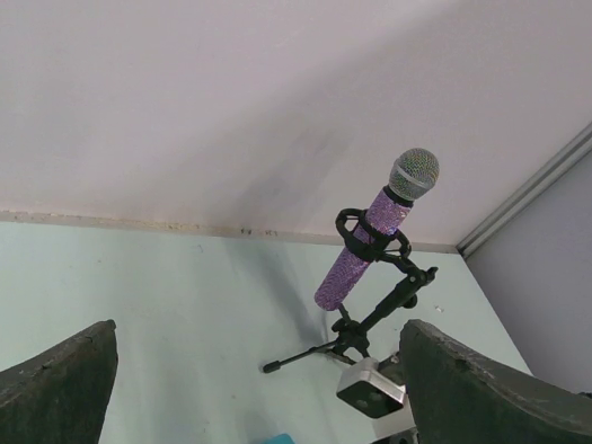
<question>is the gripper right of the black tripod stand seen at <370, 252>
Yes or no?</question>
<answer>No</answer>
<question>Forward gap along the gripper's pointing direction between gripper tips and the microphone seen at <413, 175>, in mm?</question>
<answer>Estimated 332 millimeters.</answer>
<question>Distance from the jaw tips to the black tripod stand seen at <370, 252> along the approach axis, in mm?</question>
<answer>Still 306 millimeters.</answer>
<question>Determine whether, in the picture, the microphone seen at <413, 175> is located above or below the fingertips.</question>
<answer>In the picture, the microphone seen at <413, 175> is above the fingertips.</answer>
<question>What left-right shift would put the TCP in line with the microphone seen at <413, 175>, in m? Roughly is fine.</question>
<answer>0.16 meters to the right, approximately.</answer>
